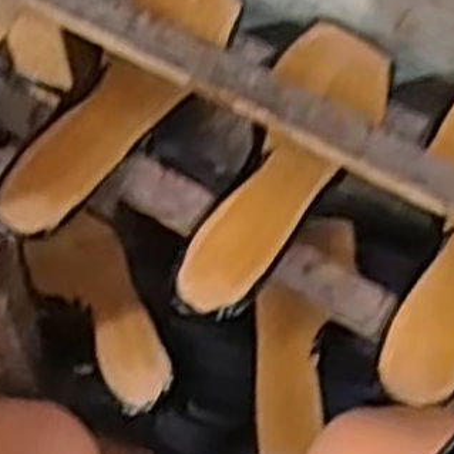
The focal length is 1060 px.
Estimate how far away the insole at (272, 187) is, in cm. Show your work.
Endpoints: (371, 43), (178, 299)
True size ≈ 21.8 cm
Size in the image = √((371 - 178)² + (299 - 43)²) = 321 px
Depth = focal length · true size / size in the image = 1060 · 21.8 / 321 = 72.0 cm
